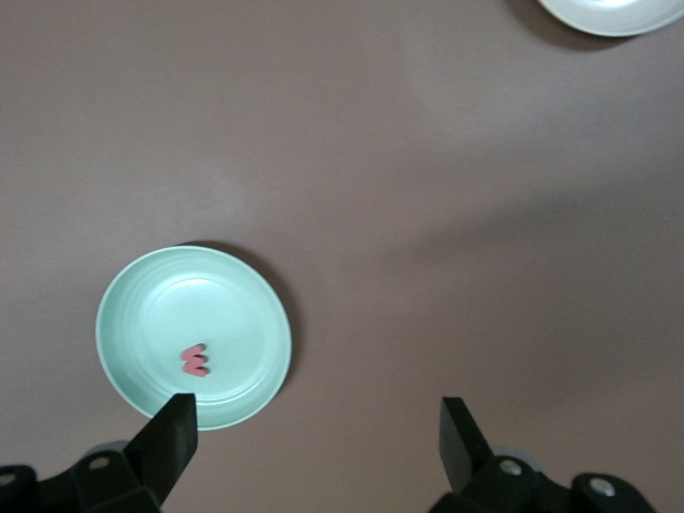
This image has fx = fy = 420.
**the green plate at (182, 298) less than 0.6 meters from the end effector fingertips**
Yes

